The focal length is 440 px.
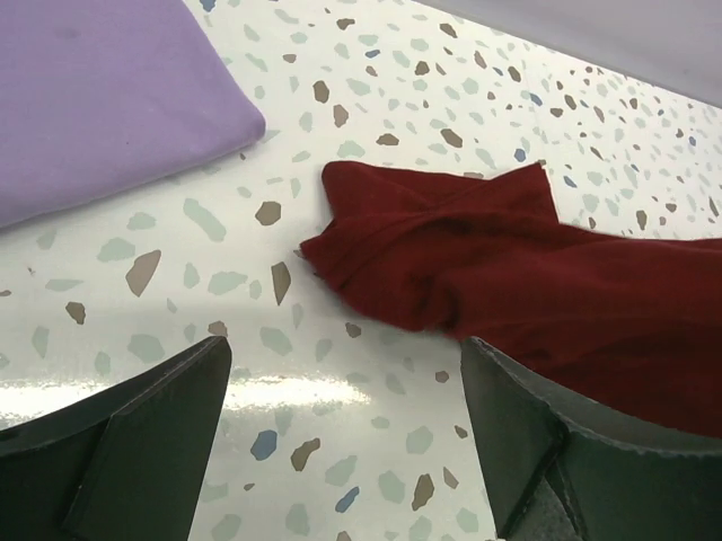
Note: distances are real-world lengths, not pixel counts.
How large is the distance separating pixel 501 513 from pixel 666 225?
439 mm

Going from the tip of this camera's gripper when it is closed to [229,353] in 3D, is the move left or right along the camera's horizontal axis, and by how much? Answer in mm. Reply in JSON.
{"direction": "left", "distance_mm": 39}

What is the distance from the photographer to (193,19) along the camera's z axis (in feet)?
0.87

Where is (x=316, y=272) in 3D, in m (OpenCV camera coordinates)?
(-0.032, -0.001, 0.268)

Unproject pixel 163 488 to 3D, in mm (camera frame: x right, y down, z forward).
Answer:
(-46, 48, 97)

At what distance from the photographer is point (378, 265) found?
258mm

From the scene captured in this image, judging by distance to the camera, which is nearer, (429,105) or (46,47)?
(46,47)

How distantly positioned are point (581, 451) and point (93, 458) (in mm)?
79

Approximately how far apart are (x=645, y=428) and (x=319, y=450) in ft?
0.62

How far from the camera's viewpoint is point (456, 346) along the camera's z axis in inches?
11.51

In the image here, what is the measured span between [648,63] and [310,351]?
22.47 inches

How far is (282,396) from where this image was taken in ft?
0.78

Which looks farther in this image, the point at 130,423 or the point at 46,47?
the point at 46,47

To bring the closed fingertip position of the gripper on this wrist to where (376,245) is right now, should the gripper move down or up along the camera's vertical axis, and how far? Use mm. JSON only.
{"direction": "up", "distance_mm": 41}

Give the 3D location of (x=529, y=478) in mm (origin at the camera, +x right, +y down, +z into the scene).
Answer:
(33, 41, 89)

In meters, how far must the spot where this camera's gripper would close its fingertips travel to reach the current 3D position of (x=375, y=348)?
0.12

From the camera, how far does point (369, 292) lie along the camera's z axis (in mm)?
259

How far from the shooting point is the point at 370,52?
14.06 inches

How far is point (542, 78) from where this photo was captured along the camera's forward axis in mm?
441

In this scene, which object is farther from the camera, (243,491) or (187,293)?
(187,293)

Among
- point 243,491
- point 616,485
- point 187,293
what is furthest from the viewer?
point 187,293

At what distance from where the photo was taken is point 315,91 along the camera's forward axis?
32.0 cm

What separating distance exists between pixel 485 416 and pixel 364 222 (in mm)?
159

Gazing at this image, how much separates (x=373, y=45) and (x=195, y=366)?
330mm

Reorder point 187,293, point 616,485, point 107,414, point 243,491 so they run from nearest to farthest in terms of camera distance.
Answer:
point 616,485
point 107,414
point 243,491
point 187,293

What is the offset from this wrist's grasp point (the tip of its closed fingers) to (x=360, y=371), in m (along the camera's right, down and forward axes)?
(0.004, 0.033, 0.112)

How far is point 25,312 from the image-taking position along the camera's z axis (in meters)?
0.20
